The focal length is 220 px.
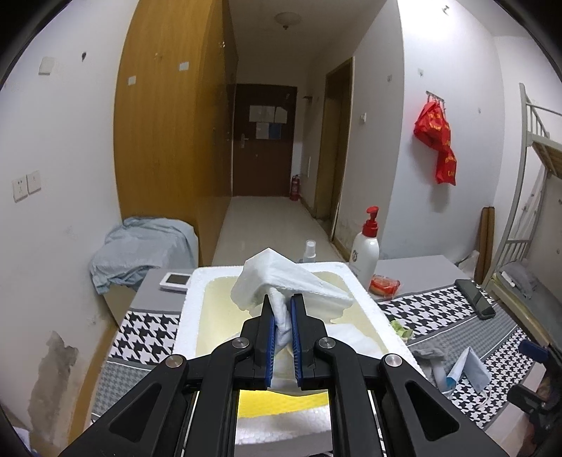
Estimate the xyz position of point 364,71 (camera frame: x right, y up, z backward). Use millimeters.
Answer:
(725, 1524, -1353)

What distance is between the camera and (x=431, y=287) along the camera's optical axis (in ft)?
1.531

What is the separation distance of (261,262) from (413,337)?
0.374m

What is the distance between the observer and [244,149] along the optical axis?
3475 millimetres

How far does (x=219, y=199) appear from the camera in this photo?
2.280m

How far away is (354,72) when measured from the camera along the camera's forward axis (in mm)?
1516

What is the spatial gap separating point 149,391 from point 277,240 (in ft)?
7.541

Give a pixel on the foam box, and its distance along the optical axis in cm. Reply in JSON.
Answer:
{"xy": [363, 294], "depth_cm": 19.9}

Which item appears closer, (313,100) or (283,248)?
(283,248)

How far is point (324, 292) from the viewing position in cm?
12.5

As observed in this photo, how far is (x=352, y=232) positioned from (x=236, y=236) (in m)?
1.244

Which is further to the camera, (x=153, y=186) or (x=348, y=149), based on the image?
(x=348, y=149)

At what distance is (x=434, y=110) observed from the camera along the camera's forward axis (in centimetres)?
97.3

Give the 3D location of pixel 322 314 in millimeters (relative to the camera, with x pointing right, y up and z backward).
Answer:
(25, -44, -129)

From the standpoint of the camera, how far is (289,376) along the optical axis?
0.289 ft

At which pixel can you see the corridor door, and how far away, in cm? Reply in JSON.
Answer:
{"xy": [264, 141], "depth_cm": 345.1}

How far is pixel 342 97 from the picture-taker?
2.161 m

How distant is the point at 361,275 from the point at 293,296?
297mm
